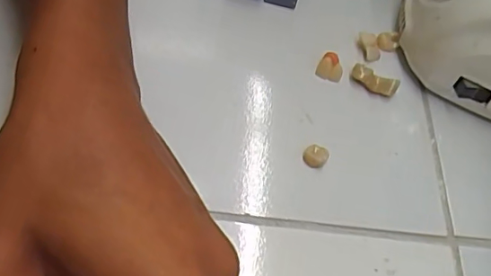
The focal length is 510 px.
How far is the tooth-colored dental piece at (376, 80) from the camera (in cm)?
28.3
